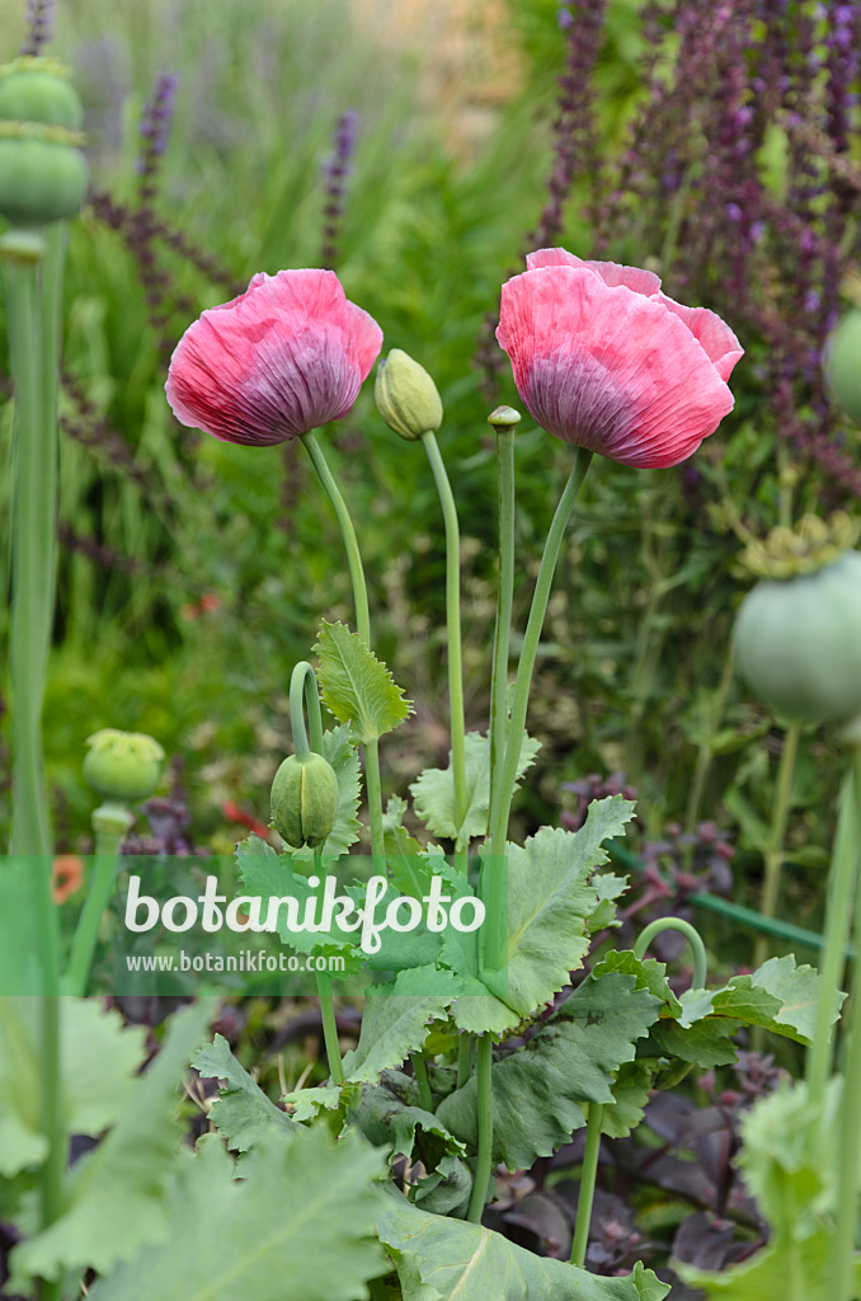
> Checking: how far is the large lobed leaf at <559, 1071> from my camera right now in centimeters?
It's 70.3 cm away.
> What distance is there between the serrated green leaf at <120, 1174> and the green flower stem at <521, 713> in centimeters?
Close to 22.2 cm.
> Tell me whether the point at <69, 156> is closer to the camera than the green flower stem at <521, 713>. Reply YES or NO.
YES
> What's the depth to the serrated green leaf at <120, 1174> in centimeters?
It's about 52.8 cm away.
